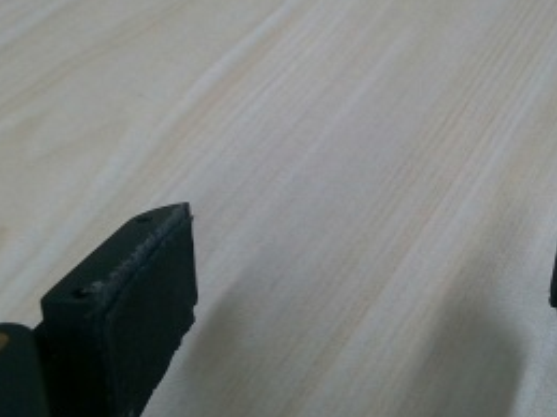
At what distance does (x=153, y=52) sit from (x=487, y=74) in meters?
0.109

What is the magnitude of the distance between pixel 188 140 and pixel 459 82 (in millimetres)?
86

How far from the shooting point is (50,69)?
154 mm

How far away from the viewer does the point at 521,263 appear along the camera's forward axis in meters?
0.114

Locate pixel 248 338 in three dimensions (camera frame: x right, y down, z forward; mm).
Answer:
(-7, 30, 111)

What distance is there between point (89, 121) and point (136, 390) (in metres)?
0.094

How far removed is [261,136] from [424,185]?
0.161 ft

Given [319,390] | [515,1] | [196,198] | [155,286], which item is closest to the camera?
[155,286]

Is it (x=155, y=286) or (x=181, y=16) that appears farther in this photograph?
(x=181, y=16)

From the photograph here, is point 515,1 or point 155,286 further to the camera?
point 515,1

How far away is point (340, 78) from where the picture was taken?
146 mm

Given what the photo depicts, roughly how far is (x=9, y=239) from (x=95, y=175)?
0.026 m

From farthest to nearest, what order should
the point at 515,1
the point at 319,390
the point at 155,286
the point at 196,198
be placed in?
the point at 515,1 > the point at 196,198 > the point at 319,390 > the point at 155,286

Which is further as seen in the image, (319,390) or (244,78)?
(244,78)

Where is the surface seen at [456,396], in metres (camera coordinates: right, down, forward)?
(0.040, 0.042, 0.101)

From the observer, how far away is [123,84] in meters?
0.149

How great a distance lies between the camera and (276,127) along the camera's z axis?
13.8 centimetres

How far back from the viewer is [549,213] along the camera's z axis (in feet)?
0.393

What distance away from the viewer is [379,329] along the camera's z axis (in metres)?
0.109

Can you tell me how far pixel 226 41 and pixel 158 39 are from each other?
0.90 inches

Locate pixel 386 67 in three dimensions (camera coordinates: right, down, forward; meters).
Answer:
(0.035, -0.046, 0.147)

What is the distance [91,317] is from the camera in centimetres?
6.5

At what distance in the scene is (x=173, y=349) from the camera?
8.8cm
